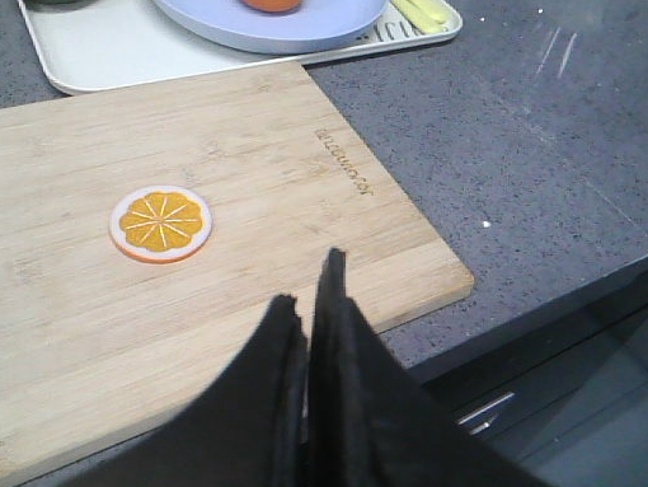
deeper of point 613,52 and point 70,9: Point 613,52
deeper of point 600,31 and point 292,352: Point 600,31
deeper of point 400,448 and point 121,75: Point 121,75
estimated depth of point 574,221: 43.4 centimetres
